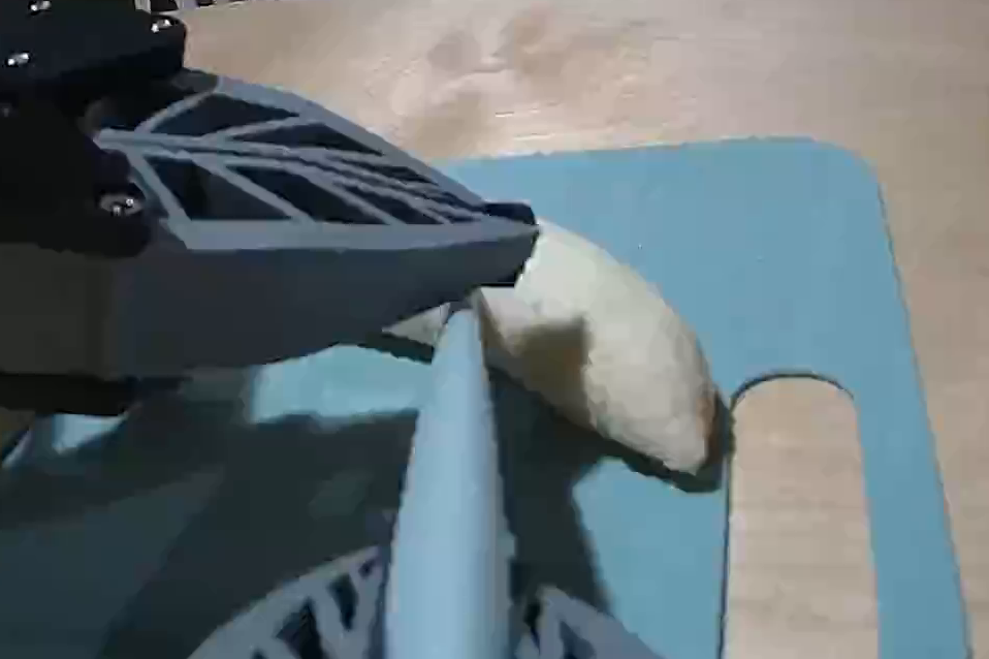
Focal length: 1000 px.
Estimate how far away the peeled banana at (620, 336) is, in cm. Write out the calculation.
True span ~ 2.6 cm
Endpoints: (566, 416), (654, 288)
Span in the image = sqrt((654 - 566)**2 + (416 - 288)**2) = 155 px
Distance from the camera = focal length * true span / span in the image = 1000 * 2.6 / 155 = 16.8 cm
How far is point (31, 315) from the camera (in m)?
0.13
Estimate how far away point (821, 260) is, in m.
0.21
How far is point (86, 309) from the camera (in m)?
0.13
